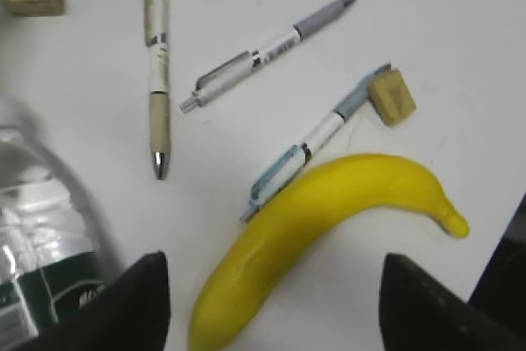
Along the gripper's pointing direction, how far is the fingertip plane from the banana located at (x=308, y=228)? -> 0.117 m
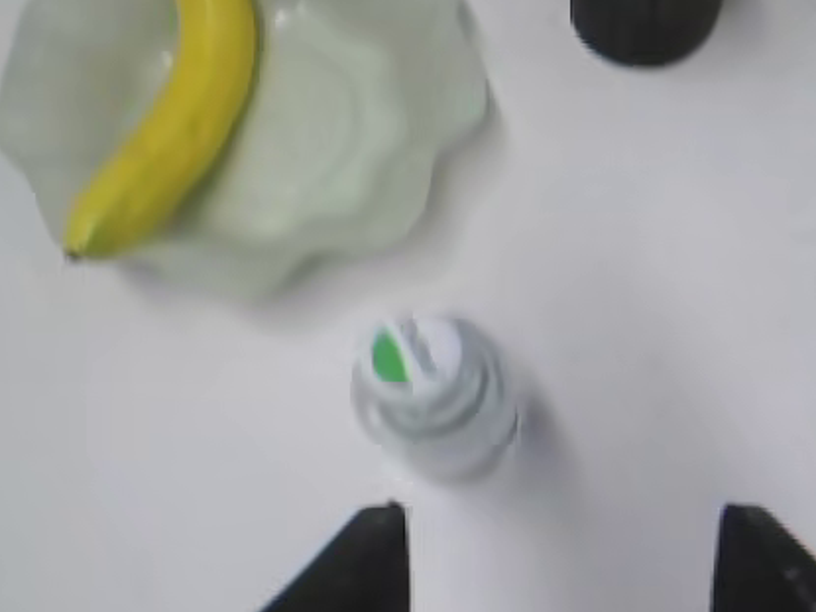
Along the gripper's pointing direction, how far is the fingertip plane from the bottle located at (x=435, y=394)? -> 0.156 m
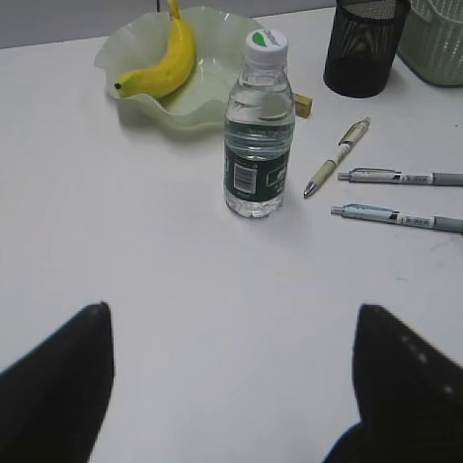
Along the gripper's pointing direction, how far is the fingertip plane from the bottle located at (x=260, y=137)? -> 0.282 m
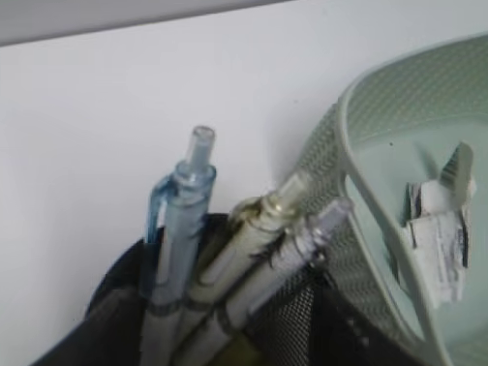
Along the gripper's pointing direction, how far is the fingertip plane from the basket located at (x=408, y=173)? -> 0.180 m
